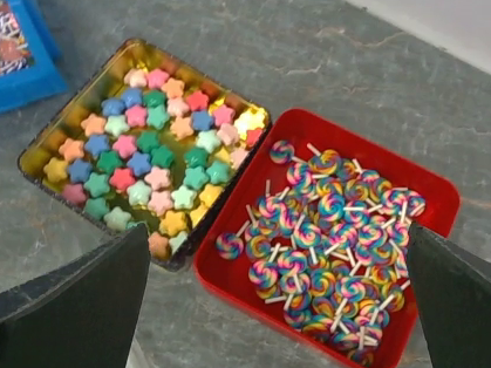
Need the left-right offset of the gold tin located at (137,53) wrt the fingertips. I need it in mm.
Close to 143 millimeters to the left.
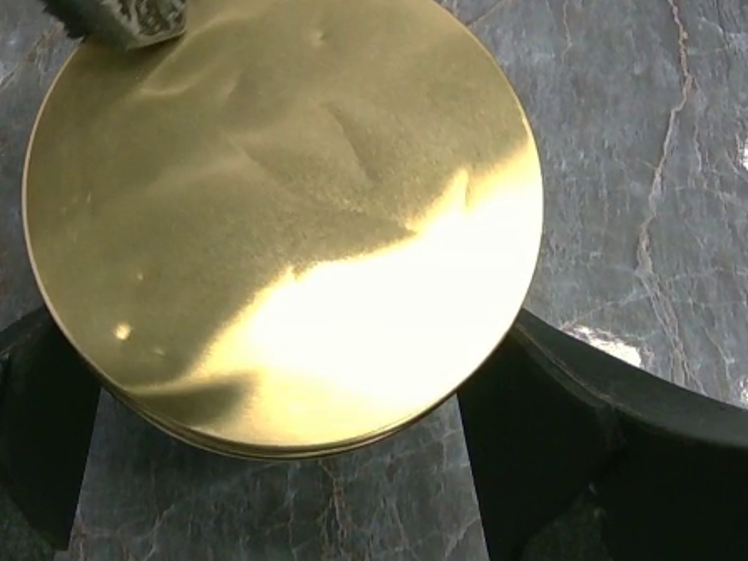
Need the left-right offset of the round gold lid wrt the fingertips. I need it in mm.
Close to 1 millimeter to the right.
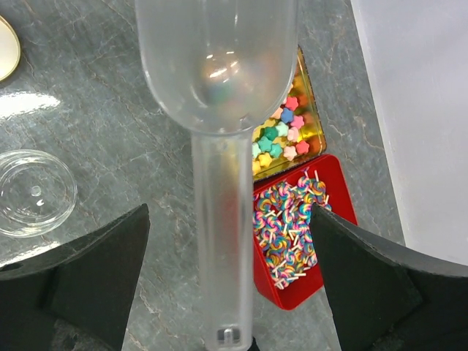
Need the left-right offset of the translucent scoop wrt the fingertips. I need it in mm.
Close to 4 millimeters to the left.
